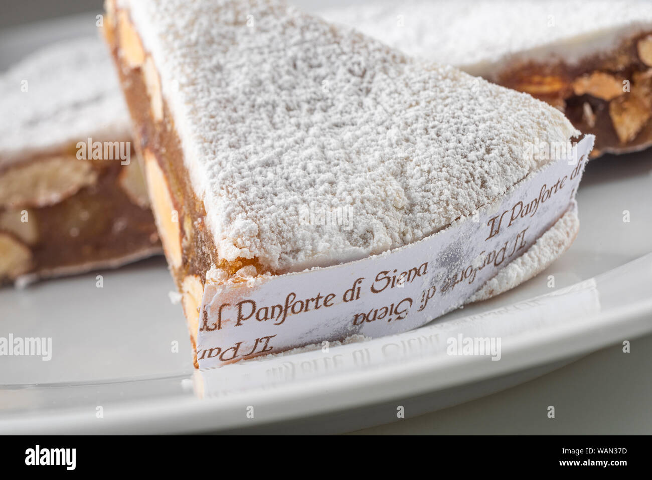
1. In the real world, how long is the paper label band? Give it in millimeters. No need to be exact.
60 millimetres
2. Which is farther from the spot the photo was taken from, the paper label band or the chopped nut at (163, 208)?
the chopped nut
3. The chopped nut at (163, 208) — real length? Give it in millimeters. No need to be exact.
23 millimetres
